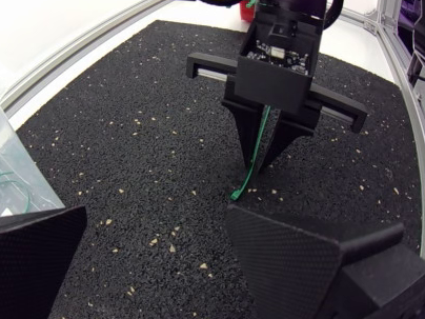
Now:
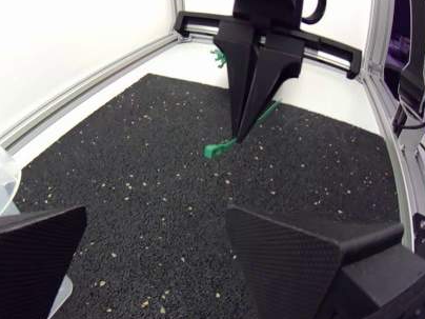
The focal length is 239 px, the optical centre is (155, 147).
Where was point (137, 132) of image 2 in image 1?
[145, 71]
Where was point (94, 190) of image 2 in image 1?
[101, 128]
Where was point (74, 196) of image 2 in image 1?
[81, 136]
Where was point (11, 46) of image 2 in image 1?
[14, 3]
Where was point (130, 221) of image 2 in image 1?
[139, 155]
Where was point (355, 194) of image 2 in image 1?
[372, 135]
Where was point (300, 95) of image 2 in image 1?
hidden
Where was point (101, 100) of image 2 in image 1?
[109, 48]
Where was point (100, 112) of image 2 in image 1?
[108, 57]
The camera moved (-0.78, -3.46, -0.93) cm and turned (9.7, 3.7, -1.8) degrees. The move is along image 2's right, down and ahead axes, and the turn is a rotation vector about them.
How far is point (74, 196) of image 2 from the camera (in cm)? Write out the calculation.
Same point in image 1: (81, 136)
Lens distortion: too large to triangulate
Depth ~ 31.3 cm
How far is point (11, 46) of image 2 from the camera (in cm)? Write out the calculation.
Same point in image 1: (14, 3)
Lens distortion: too large to triangulate
Depth ~ 39.2 cm
